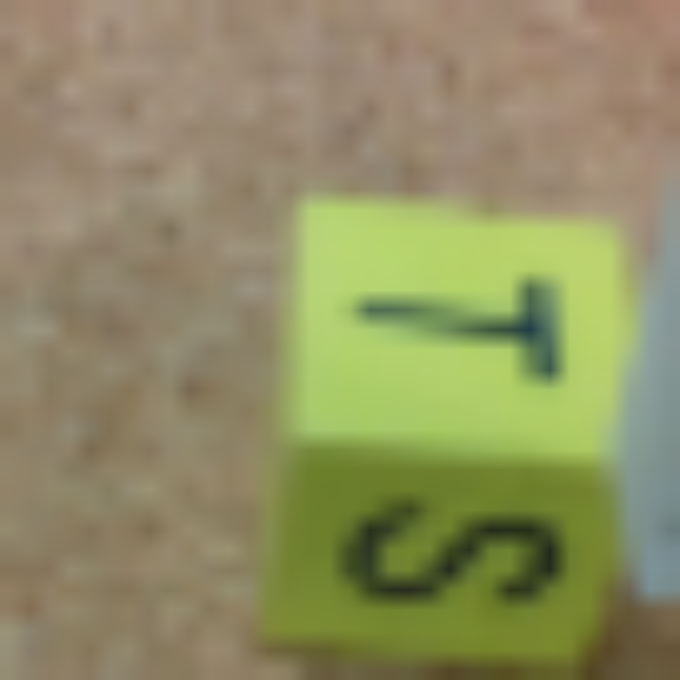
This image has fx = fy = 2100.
Give the pixel coordinates of a yellow block.
Answer:
(450, 430)
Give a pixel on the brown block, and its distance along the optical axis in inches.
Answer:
not in view
